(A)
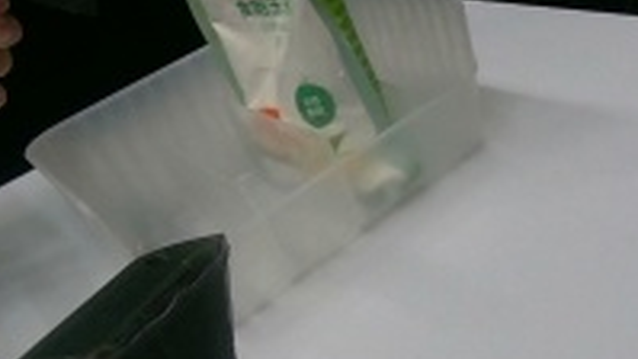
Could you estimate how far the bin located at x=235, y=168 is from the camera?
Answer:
49.4 centimeters.
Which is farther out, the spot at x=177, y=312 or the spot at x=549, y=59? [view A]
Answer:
The spot at x=549, y=59.
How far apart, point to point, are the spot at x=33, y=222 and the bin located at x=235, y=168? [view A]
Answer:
17.8 centimeters.
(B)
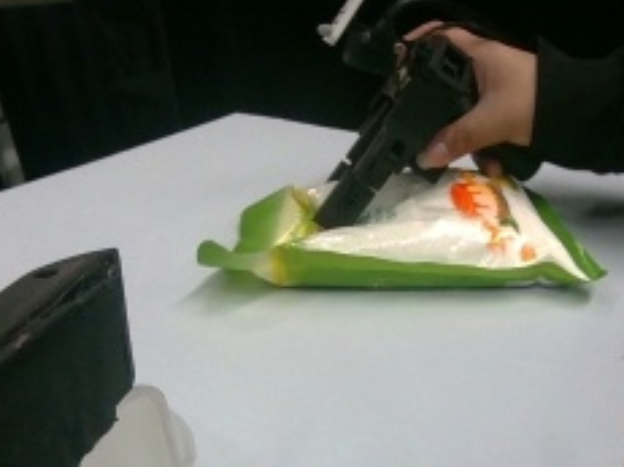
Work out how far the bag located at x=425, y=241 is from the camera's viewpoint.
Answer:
33.0 centimeters.
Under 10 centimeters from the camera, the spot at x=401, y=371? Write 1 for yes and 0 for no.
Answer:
0
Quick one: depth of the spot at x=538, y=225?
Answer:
34.0 centimeters.
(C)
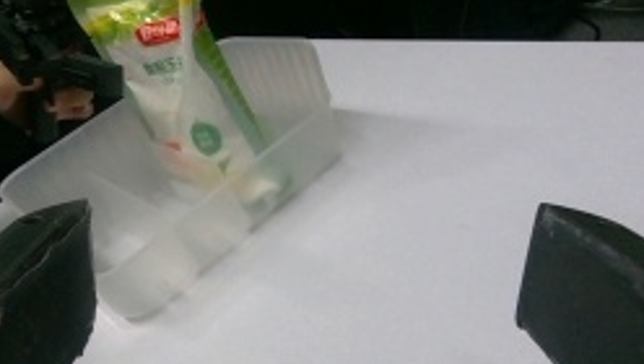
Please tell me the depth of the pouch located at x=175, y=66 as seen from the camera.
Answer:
41.1 centimeters.
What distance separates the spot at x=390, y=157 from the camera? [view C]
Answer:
43.9 centimeters.
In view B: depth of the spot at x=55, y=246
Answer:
41.8 centimeters.
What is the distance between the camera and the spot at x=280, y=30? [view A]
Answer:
40.3 centimeters.
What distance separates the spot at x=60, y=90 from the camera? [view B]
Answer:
231.9 centimeters.
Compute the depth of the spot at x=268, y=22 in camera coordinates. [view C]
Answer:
160.0 centimeters.
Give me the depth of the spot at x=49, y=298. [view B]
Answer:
7.4 centimeters.
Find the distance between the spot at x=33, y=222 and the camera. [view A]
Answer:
56.6 centimeters.
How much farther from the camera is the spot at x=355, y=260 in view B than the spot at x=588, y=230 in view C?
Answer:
24.2 centimeters.
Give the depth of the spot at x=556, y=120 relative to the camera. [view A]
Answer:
43.3 centimeters.
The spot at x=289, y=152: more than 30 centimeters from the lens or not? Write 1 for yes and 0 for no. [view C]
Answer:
1
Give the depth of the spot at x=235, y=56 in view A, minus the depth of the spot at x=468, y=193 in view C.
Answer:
6.4 centimeters.
